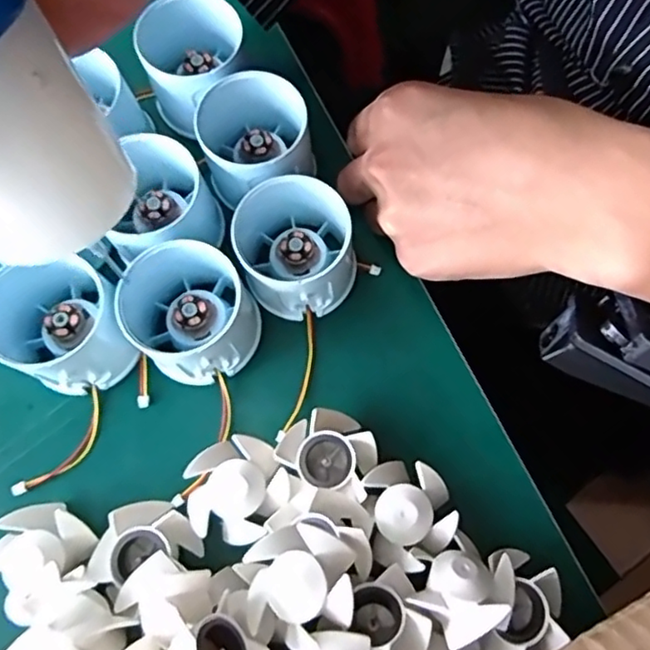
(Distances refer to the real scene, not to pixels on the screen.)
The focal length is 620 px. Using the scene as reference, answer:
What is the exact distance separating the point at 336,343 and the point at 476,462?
0.283 feet

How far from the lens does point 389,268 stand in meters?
0.314

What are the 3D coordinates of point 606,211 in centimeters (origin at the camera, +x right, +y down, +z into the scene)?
(10.5, -4.2, 22.5)

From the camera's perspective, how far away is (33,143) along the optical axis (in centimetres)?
16.8

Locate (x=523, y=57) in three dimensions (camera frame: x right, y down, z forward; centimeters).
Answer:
(15.5, -20.9, 46.8)

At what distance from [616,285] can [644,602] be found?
11.4 centimetres

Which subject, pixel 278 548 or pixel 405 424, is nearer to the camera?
pixel 278 548

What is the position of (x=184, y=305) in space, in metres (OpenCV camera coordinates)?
(-0.061, -0.009, 0.279)

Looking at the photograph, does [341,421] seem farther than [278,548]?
Yes

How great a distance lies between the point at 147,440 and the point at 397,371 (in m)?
0.121

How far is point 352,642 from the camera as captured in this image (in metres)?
0.239

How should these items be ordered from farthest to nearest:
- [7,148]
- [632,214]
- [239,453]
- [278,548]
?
[239,453]
[278,548]
[632,214]
[7,148]

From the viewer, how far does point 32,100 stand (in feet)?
0.534

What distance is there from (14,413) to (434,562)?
20.2 centimetres

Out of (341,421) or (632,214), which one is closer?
(632,214)

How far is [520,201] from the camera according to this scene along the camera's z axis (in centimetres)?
23.6

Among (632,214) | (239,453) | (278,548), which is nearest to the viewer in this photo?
(632,214)

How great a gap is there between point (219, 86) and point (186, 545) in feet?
0.681

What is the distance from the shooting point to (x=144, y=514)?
0.284 metres

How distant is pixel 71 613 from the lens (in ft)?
0.811

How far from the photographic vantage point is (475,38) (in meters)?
0.552

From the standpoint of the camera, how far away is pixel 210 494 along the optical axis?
27.9 cm

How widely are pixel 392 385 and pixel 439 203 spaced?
0.312ft
